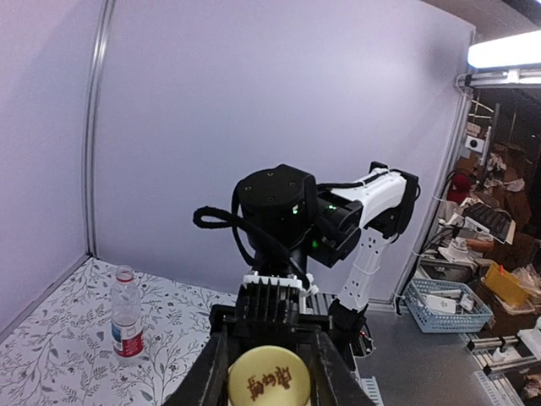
Depth of the surface at (185, 138) from the viewer (mm)? Leave out the unit.
Answer:
729
Depth of the surface at (58, 152) from the viewer (mm)? Leave out the unit.
Answer:
607
Depth of the surface at (461, 53) from the viewer (mm)? Leave out the unit.
Answer:
623
Depth of the surface at (210, 353) from the viewer (mm)? Leave out the unit.
Answer:
77
